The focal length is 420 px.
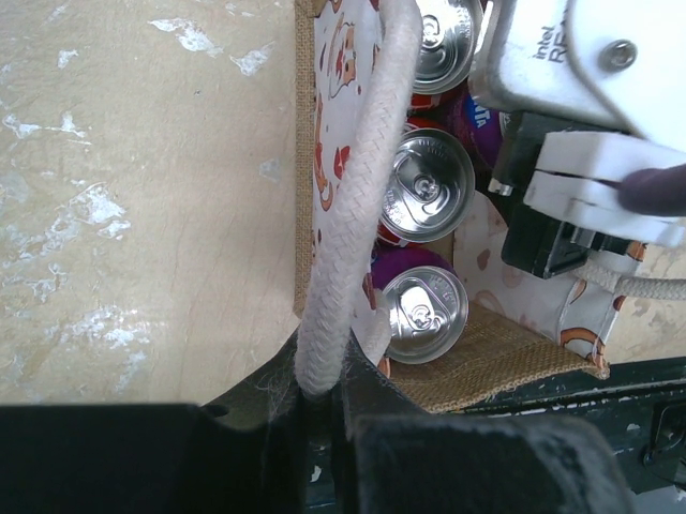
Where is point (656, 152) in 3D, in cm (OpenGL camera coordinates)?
(8.6, 3.0, -11.5)

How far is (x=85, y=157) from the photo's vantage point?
0.256 metres

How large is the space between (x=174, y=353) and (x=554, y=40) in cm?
29.0

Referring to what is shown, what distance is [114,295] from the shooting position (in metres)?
0.279

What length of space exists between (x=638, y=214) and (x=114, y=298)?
0.961 ft

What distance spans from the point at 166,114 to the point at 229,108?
0.130ft

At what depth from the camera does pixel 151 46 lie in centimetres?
25.2

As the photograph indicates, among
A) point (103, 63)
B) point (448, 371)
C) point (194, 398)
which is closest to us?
point (448, 371)

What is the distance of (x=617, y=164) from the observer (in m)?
0.116

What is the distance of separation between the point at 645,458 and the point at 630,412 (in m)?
0.066

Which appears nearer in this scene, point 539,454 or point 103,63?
point 539,454

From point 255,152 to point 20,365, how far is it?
210mm

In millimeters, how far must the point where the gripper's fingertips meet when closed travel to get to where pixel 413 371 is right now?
88

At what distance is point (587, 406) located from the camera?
16.82 inches

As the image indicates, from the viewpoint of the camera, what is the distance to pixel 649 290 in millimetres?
190

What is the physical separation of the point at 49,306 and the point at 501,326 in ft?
0.955

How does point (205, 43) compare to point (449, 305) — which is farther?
point (205, 43)

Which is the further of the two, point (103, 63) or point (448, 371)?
point (103, 63)

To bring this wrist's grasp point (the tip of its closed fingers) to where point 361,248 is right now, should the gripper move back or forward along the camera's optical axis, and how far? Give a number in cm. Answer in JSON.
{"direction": "back", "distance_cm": 6.6}

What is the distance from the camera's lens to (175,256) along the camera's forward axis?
28.4 cm

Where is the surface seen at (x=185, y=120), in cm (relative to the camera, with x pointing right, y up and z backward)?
(-10.5, 9.1, -26.7)

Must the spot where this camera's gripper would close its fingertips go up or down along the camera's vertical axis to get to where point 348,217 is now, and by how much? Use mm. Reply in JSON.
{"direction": "up", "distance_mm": 33}

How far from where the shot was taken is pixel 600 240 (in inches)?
5.54

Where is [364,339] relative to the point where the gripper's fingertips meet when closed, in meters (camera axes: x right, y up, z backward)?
(0.015, -0.005, -0.011)

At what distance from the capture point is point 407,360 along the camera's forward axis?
21.6 cm

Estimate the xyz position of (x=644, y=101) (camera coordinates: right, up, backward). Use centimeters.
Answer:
(8.5, 4.6, -11.9)

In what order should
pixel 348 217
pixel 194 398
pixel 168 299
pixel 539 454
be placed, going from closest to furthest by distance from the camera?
pixel 539 454 → pixel 348 217 → pixel 168 299 → pixel 194 398
